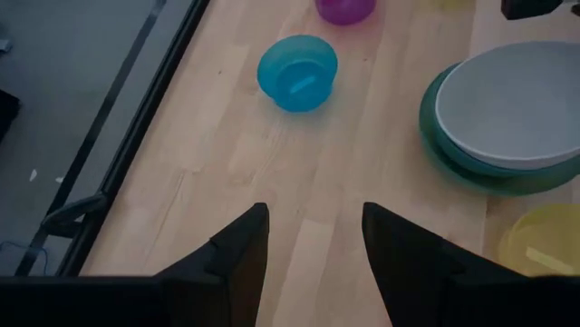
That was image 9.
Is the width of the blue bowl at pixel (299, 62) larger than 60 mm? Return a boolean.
True

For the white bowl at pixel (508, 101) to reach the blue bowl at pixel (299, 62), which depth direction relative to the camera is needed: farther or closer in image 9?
Farther

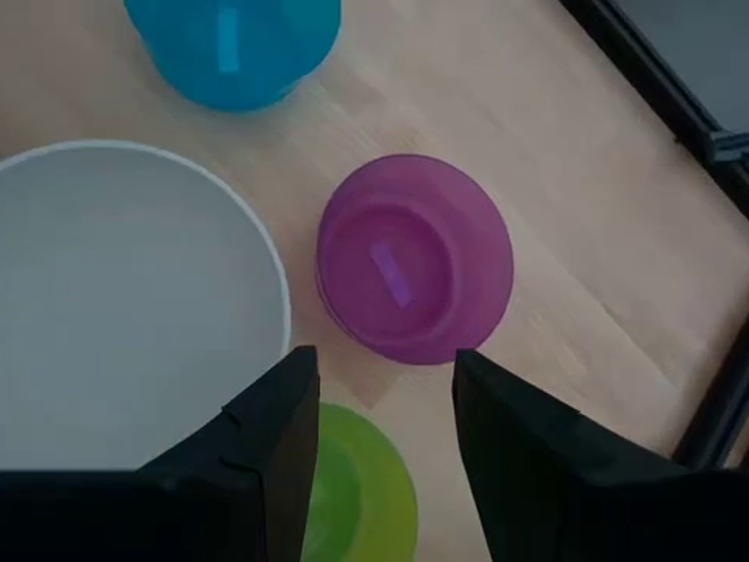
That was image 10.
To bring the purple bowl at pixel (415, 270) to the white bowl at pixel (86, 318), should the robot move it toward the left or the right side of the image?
Left

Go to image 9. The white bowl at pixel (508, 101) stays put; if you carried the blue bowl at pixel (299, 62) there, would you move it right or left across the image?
Right

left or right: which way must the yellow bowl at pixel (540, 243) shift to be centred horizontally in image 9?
Left

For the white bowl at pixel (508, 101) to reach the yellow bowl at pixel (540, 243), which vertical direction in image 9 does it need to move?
Down

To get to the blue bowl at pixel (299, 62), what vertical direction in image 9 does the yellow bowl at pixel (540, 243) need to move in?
Up

